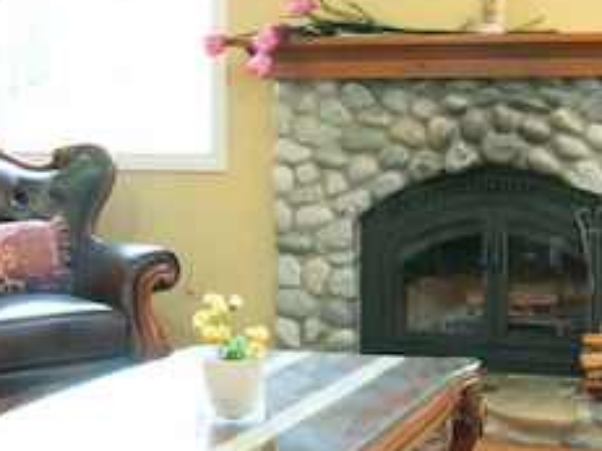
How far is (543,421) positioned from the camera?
3.93m

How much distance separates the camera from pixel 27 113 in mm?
5225

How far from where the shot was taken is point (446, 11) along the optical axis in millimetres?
4417

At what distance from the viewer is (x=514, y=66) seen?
4210 millimetres

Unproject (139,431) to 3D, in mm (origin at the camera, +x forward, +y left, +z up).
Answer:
(2434, 327, -420)

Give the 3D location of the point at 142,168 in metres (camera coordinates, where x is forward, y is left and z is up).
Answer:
(4.95, 0.67, 0.25)

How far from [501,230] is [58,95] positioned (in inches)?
82.0

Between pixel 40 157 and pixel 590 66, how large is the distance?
96.1 inches

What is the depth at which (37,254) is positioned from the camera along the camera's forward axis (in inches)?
171

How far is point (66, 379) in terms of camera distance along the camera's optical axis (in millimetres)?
4018

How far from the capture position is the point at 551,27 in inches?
168

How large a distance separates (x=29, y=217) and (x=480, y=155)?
5.80 feet

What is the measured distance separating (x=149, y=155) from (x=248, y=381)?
2624 millimetres

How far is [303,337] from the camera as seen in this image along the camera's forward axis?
4.64 m

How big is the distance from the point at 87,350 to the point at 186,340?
1.01 metres

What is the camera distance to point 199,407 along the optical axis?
2595 mm

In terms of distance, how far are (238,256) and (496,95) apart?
4.24ft

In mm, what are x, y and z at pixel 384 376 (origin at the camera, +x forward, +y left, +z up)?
(2814, -205, -365)
